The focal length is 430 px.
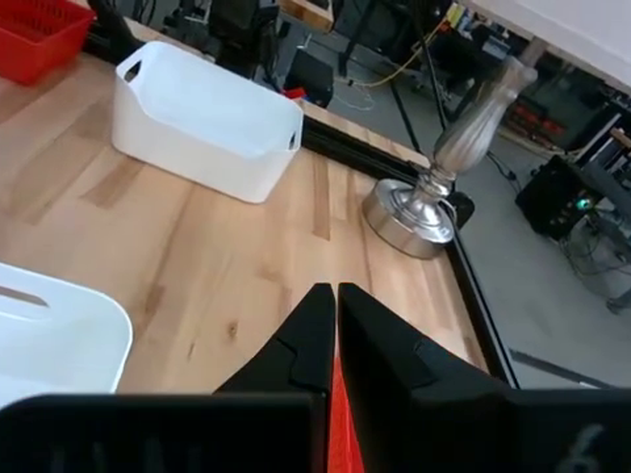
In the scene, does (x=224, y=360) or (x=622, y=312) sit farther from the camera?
(x=622, y=312)

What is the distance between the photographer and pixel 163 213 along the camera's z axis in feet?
1.34

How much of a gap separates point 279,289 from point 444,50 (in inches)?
182.15

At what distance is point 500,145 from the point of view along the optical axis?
4930 millimetres

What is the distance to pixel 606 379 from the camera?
226.7cm

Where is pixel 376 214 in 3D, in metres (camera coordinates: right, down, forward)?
(0.080, -0.029, 0.568)

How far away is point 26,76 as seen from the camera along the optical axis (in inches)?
17.64

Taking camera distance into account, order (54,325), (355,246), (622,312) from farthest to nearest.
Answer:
(622,312) → (355,246) → (54,325)

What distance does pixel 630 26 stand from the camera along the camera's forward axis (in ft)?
1.15

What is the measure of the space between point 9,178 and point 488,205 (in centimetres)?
348.7

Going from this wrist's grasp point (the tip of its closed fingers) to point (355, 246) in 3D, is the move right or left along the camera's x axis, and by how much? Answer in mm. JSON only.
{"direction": "right", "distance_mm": 40}

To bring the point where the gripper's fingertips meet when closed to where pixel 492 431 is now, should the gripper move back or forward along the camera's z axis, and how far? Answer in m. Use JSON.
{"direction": "back", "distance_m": 0.069}

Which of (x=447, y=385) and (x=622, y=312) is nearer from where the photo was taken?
(x=447, y=385)

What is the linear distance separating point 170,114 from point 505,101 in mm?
398

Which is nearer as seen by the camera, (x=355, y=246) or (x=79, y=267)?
(x=79, y=267)

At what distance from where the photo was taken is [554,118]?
492.2 centimetres

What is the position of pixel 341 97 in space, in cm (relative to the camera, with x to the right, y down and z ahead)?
(21.1, -115.0, 357.5)

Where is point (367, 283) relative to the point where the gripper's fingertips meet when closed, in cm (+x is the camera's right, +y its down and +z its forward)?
(4.9, 3.3, 36.6)

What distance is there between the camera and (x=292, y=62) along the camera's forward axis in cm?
219.3

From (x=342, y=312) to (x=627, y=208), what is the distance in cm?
376.9

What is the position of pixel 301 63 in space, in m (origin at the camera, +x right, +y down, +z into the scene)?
(-0.075, -0.937, 2.326)

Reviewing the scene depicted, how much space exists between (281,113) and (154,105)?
0.511ft

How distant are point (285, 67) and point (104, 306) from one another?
2084mm

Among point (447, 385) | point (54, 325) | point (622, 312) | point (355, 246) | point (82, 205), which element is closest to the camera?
point (447, 385)

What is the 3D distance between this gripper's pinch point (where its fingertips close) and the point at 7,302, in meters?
0.17

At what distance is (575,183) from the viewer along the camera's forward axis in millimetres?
3293

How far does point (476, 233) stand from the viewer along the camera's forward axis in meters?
2.91
